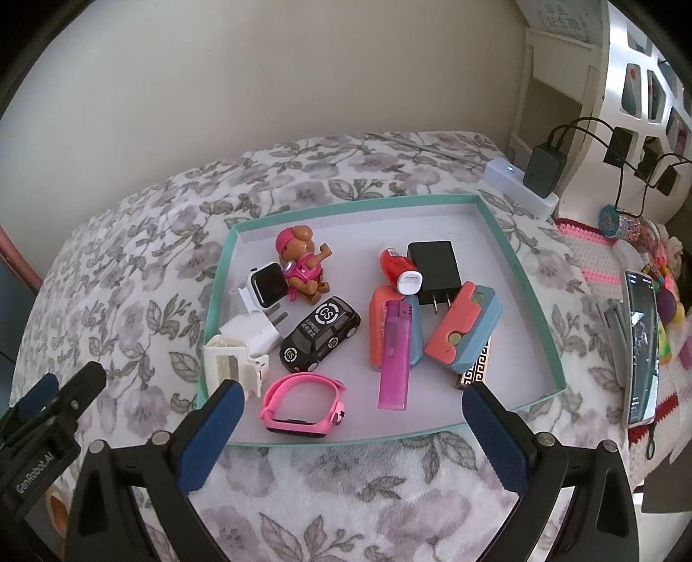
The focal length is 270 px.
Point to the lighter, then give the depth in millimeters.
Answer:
(393, 359), 179 millimeters

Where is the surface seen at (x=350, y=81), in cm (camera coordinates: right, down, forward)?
(-0.2, -42.2, 37.0)

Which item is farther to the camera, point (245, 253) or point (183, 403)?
point (245, 253)

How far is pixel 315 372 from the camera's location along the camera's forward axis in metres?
0.21

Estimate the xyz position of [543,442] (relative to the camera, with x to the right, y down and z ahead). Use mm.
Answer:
(59, 43, 58)

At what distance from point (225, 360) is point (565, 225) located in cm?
45.2

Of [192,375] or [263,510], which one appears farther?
[192,375]

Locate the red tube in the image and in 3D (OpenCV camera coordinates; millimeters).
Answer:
(397,268), at (36, -28, 203)

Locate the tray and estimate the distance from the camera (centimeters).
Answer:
(536, 311), 19.5 centimeters

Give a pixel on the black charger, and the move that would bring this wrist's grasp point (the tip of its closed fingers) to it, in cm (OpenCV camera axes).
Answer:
[434,270], offset (7.0, -6.5, 8.9)

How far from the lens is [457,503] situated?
14.6 cm

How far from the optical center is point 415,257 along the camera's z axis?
0.23 meters

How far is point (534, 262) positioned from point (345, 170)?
0.948 ft

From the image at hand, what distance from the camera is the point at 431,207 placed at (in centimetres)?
28.3

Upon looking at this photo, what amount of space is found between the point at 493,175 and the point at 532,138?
9.85 inches

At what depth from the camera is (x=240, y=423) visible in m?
0.20

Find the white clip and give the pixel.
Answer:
(229,361)

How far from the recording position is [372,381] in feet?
0.67

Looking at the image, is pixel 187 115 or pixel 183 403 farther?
pixel 187 115

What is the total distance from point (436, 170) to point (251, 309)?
1.056 feet

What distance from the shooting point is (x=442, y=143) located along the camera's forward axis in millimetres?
396

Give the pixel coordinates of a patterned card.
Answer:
(473,377)

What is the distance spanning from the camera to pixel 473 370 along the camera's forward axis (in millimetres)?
182
